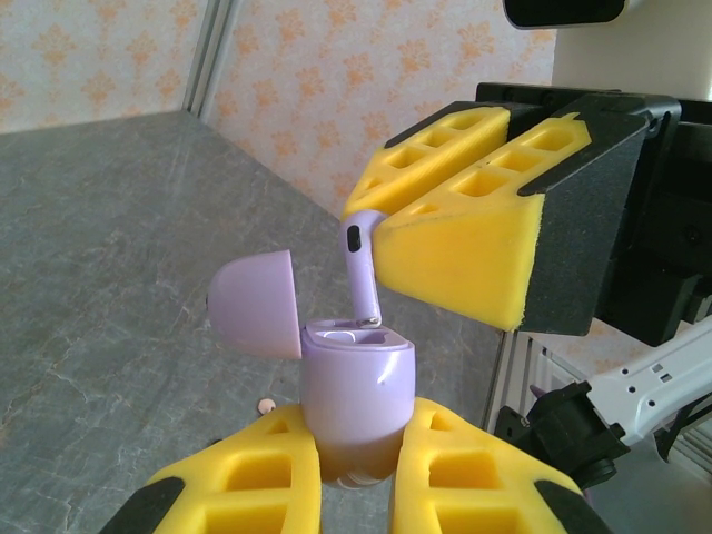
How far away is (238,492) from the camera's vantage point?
0.06 meters

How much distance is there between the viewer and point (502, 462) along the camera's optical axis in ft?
0.22

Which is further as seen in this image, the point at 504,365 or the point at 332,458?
the point at 504,365

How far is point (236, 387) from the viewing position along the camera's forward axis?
1.432 ft

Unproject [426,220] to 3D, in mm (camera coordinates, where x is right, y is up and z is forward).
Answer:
(17, 11, 99)

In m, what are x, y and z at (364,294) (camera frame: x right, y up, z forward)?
(0.003, -0.006, 0.100)

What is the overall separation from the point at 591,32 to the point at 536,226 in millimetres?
82

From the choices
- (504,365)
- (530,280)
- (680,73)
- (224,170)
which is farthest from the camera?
(224,170)

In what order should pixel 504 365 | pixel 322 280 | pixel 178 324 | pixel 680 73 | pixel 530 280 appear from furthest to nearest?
1. pixel 504 365
2. pixel 322 280
3. pixel 178 324
4. pixel 680 73
5. pixel 530 280

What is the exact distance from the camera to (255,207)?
68.3 centimetres

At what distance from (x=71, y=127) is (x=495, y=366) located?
0.72 metres

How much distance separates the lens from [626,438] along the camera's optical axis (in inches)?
15.76

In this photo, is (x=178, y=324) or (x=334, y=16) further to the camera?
(x=334, y=16)

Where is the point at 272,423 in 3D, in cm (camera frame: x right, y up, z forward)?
(-1.4, -2.8, 8.0)

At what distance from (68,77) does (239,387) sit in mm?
512

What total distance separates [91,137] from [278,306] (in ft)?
2.24

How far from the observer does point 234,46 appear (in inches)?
30.83

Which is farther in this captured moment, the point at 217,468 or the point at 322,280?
the point at 322,280

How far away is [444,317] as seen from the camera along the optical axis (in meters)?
0.70

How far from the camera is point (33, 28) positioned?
53.4cm

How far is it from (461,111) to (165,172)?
597mm

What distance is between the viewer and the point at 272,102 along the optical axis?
79.7 cm

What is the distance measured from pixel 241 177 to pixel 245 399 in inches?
16.42
